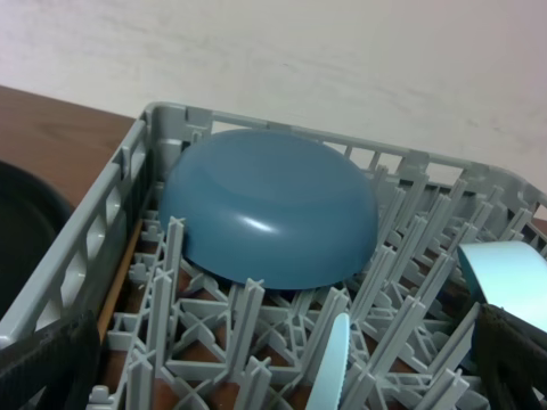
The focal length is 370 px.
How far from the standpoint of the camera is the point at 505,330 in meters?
0.075

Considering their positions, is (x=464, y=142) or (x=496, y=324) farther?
(x=464, y=142)

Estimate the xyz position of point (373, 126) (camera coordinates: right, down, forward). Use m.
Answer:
(0.159, -0.124, 0.585)

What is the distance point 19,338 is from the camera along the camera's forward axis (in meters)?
0.155

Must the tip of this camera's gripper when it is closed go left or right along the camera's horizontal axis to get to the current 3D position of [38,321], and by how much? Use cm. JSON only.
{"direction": "left", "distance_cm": 11.3}

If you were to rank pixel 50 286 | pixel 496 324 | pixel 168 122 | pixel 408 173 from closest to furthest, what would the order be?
1. pixel 496 324
2. pixel 50 286
3. pixel 168 122
4. pixel 408 173

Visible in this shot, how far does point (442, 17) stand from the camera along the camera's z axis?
504mm

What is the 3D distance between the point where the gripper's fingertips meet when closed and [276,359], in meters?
0.201

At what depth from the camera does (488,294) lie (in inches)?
9.49

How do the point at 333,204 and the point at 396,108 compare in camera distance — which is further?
the point at 396,108

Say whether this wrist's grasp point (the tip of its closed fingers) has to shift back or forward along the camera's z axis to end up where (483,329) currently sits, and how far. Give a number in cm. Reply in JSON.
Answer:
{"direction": "back", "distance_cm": 1.9}

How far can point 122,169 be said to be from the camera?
1.008 ft

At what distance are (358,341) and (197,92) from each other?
44.3 cm

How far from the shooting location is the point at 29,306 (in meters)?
0.164

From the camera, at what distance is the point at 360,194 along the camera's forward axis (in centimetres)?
31.3

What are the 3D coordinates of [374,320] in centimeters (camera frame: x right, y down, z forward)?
(8.9, 10.2, 32.4)

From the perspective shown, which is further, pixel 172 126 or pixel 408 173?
pixel 408 173

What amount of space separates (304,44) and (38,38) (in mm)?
401

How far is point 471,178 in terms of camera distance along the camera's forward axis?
504 mm

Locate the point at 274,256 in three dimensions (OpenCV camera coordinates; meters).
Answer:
(0.001, 0.036, 0.259)

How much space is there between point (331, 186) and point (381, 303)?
12.6cm

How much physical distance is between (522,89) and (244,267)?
530 mm

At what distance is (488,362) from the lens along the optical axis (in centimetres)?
7.4

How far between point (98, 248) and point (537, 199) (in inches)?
19.71

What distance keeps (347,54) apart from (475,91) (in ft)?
0.672

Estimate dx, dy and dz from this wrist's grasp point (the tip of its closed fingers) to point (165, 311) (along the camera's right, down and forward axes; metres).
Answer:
(-0.068, 0.030, 0.130)

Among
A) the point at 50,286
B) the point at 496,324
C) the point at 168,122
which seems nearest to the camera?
the point at 496,324
